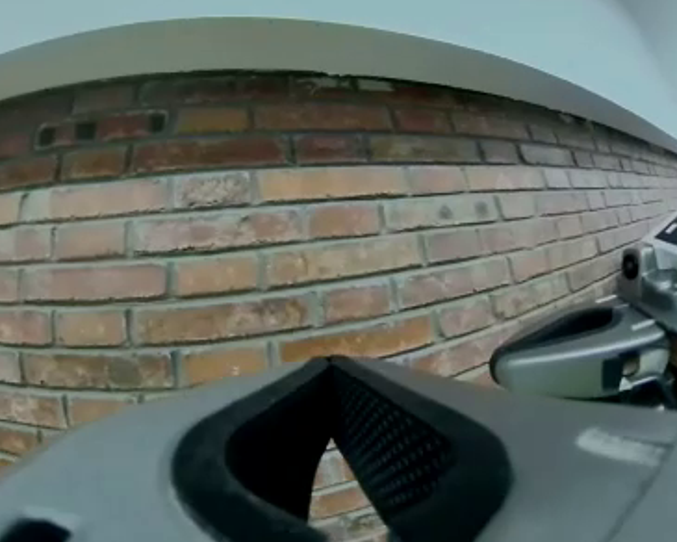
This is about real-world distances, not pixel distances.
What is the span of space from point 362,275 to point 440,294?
13.1cm

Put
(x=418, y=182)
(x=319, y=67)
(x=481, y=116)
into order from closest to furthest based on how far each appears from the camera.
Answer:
(x=319, y=67)
(x=418, y=182)
(x=481, y=116)

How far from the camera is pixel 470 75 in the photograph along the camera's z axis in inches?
15.34

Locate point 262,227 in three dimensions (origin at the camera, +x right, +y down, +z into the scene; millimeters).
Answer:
(-102, -57, 362)

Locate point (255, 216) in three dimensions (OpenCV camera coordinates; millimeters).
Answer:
(-112, -72, 360)

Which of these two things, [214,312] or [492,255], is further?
[492,255]

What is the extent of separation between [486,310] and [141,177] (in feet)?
1.87

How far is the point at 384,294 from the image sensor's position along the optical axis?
1.324ft

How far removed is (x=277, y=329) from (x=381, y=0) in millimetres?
478

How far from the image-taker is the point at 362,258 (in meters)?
0.40

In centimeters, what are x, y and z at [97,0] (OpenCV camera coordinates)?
(-29.7, -32.1, 17.3)

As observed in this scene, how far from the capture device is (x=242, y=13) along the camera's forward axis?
227 millimetres

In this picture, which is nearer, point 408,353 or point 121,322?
point 121,322

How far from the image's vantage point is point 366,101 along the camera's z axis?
1.366 feet

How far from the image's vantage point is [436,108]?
458mm

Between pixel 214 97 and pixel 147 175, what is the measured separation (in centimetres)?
15.6

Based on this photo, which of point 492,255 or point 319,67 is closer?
point 319,67

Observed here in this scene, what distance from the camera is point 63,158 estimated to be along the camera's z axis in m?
0.28

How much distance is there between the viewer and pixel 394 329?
404mm

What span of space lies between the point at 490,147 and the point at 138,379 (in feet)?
2.30

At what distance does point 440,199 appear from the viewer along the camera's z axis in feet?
1.45

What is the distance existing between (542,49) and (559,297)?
1.676ft

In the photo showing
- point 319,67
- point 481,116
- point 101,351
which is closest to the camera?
point 101,351
